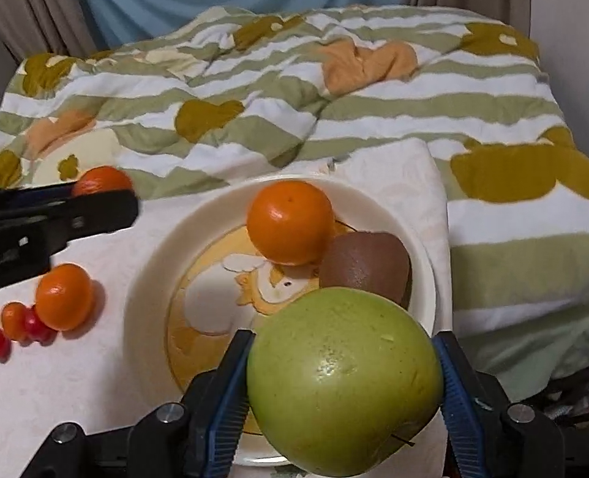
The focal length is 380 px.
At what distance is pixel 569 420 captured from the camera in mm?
496

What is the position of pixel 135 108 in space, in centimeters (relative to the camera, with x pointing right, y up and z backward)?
(-40.7, 32.4, -84.8)

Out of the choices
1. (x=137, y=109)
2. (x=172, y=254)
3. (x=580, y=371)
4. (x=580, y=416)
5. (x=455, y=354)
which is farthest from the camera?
(x=137, y=109)

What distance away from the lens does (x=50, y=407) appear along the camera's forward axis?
0.794 ft

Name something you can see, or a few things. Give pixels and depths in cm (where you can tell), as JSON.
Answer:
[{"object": "mandarin", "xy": [100, 182], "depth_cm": 16.4}, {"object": "large green apple", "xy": [341, 380], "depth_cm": 8.2}, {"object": "striped quilt", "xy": [280, 102], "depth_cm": 65.7}, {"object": "small orange fruit", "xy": [14, 321]}]

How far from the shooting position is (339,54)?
74.7 centimetres

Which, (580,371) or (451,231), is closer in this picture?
(451,231)

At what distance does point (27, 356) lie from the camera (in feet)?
0.915

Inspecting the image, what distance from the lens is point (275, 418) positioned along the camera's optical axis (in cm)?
8.7

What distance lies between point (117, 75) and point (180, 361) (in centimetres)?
91.5

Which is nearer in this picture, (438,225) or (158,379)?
(158,379)

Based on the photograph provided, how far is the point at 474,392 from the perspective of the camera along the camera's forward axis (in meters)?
0.077

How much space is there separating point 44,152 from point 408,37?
3.247ft

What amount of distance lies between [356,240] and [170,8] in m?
1.560

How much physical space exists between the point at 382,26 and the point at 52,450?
107.8 centimetres

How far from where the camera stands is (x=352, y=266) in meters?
0.209

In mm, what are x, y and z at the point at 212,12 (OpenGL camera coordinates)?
(-310, 790, -1130)

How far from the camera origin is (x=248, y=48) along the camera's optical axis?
97.4 centimetres
